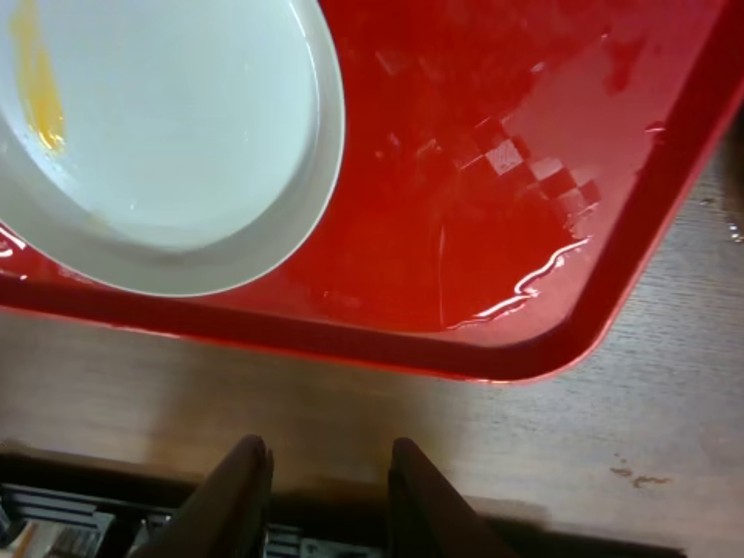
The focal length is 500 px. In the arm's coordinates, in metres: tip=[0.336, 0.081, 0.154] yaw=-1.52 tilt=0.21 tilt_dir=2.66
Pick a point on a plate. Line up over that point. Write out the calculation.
Plate: at (129, 124)
Where the gripper would land: (364, 152)
Error right in the image: about -0.109 m
Error up in the image: about 0.009 m
Image right, in the arm's axes = (cos(yaw), sin(yaw)) = (cos(-1.52), sin(-1.52)) = (0.051, -0.999)
Image up, in the arm's axes = (-sin(yaw), cos(yaw)) = (0.999, 0.051)
Move = error right * image right + error up * image up = -0.109 * (0.051, -0.999) + 0.009 * (0.999, 0.051) = (0.003, 0.109) m
Goal = tip + move = (0.336, 0.081) + (0.003, 0.109) = (0.339, 0.190) m
Length of the move = sqrt(0.003^2 + 0.109^2) = 0.109 m
Lined up before moving (within 0.02 m)? 0.109 >= 0.02, so no
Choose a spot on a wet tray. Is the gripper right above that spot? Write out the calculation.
Wet tray: at (484, 233)
Where the gripper would land: (364, 152)
Error right in the image: about 0.059 m
Error up in the image: about -0.038 m
Image right, in the arm's axes = (cos(yaw), sin(yaw)) = (cos(-1.52), sin(-1.52)) = (0.051, -0.999)
Image up, in the arm's axes = (-sin(yaw), cos(yaw)) = (0.999, 0.051)
Move = error right * image right + error up * image up = 0.059 * (0.051, -0.999) + (-0.038) * (0.999, 0.051) = (-0.035, -0.061) m
Goal = tip + move = (0.336, 0.081) + (-0.035, -0.061) = (0.301, 0.020) m
Length of the move = sqrt((-0.035)^2 + (-0.061)^2) = 0.070 m
Lined up (within 0.02 m)? 0.070 >= 0.02, so no
